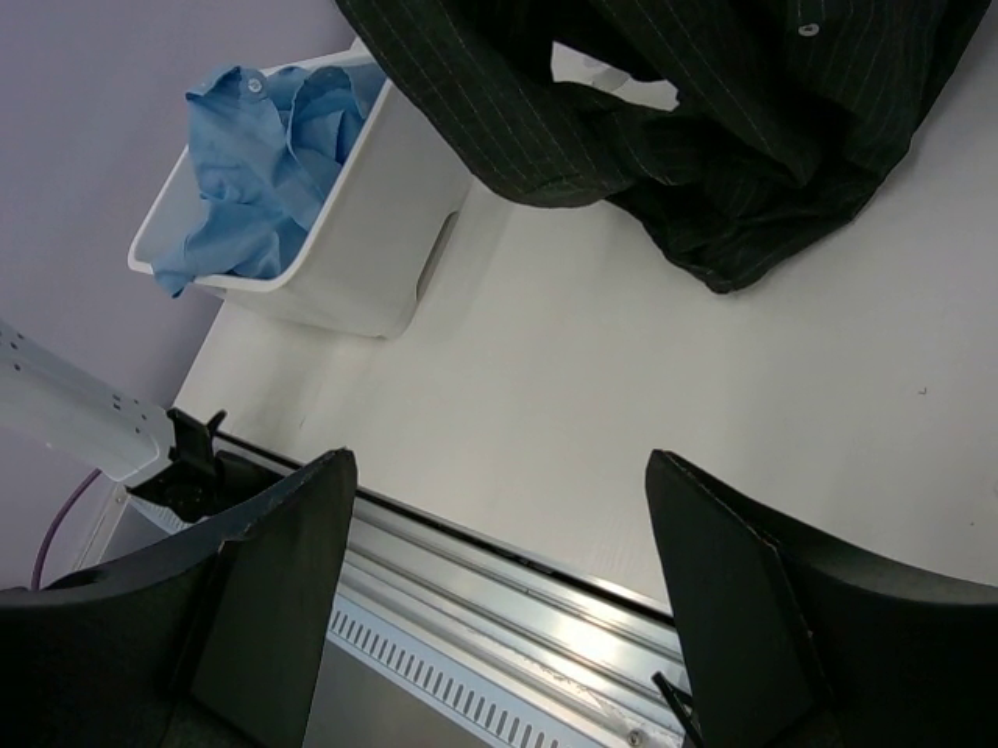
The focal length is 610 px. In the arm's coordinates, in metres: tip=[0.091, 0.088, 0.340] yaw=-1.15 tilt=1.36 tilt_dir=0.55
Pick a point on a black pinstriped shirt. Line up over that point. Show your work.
Black pinstriped shirt: pixel (805, 94)
Spot straight below the gripper: (754, 597)
Error right in the image ≈ 0.106 m
Error up in the image ≈ 0.290 m
Image right, in the arm's axes = (cos(yaw), sin(yaw)) = (cos(-1.15), sin(-1.15)) = (0.408, -0.913)
Image up, in the arm's axes = (-sin(yaw), cos(yaw)) = (0.913, 0.408)
Move = error right * image right + error up * image up = 0.106 * (0.408, -0.913) + 0.290 * (0.913, 0.408) = (0.308, 0.022) m
Target = tip + move = (0.091, 0.088) + (0.308, 0.022) = (0.399, 0.110) m
Length of the move = sqrt(0.308^2 + 0.022^2) = 0.309 m
Lined up to begin with (within 0.02 m)? 0.309 >= 0.02, so no
